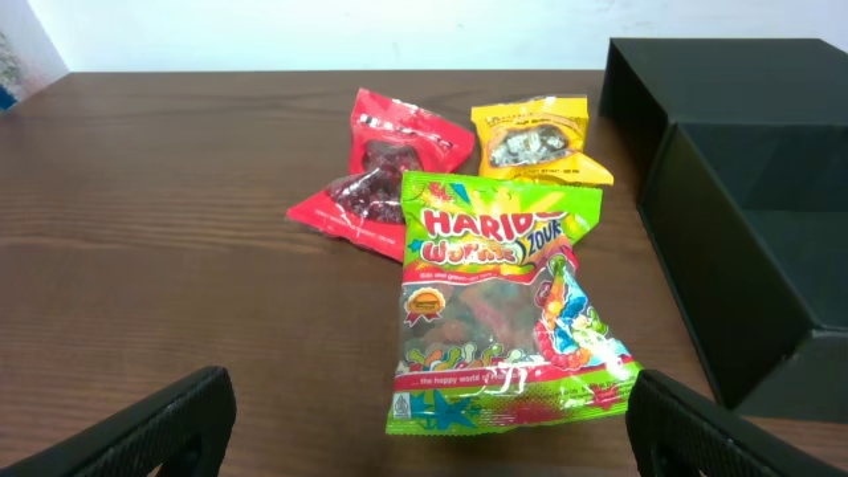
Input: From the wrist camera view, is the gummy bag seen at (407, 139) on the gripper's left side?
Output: yes
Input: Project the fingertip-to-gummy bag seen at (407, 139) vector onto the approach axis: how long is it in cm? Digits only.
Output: 28.9
